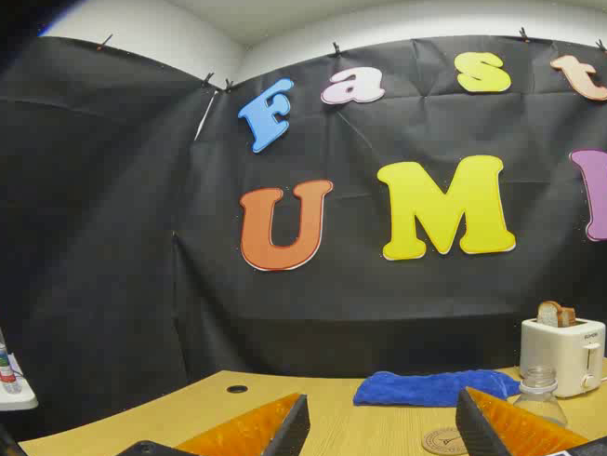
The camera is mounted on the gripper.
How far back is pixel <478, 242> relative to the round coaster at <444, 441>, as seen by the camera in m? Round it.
Approximately 0.34 m

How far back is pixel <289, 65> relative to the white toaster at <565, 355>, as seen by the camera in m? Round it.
Approximately 0.89 m

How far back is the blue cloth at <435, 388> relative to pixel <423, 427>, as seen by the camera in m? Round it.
Approximately 0.13 m

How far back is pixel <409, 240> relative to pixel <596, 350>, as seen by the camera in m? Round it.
Approximately 0.45 m

